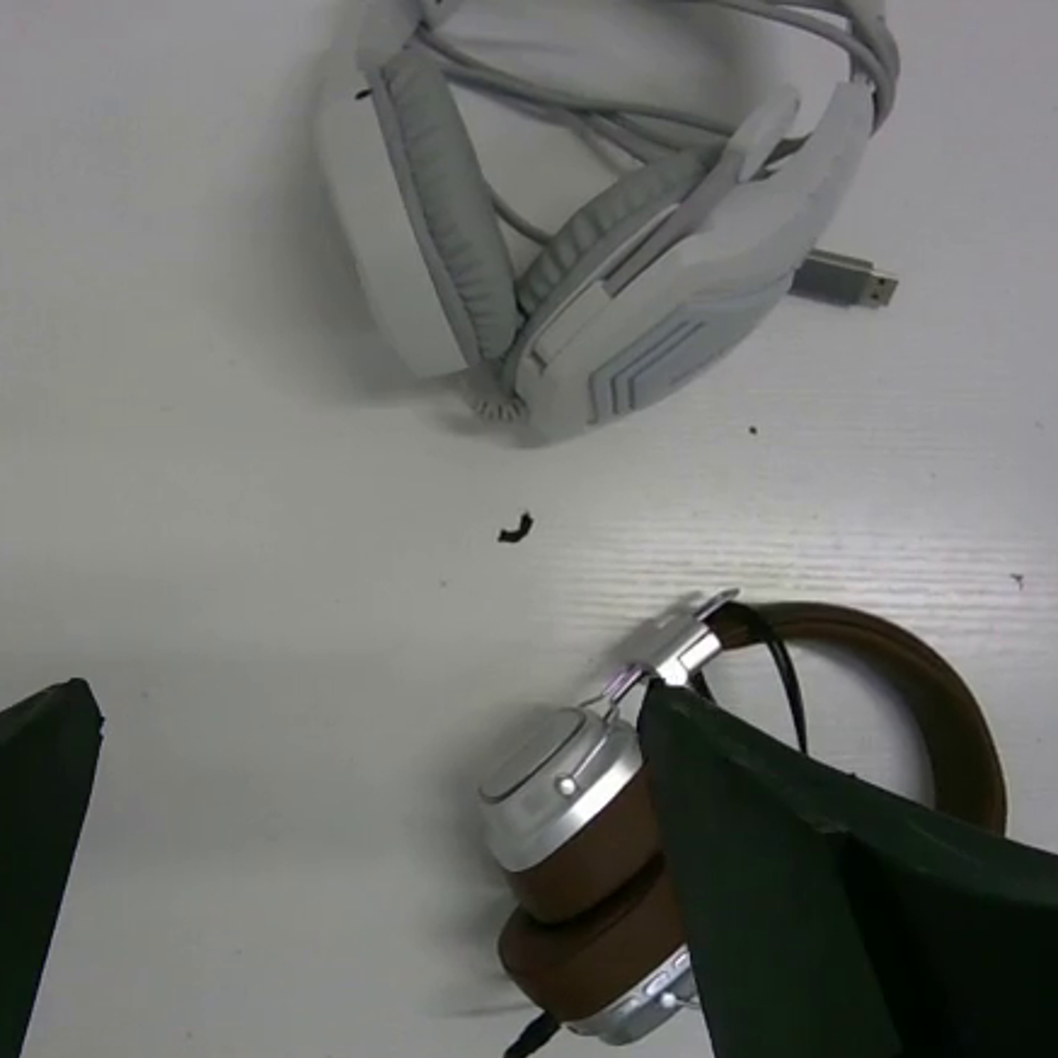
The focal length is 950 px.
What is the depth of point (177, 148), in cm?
39.9
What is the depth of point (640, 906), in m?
0.32
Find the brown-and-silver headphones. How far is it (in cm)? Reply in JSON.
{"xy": [589, 945], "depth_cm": 31.4}
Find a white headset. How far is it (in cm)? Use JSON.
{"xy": [681, 255], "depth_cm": 29.8}
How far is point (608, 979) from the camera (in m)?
0.31
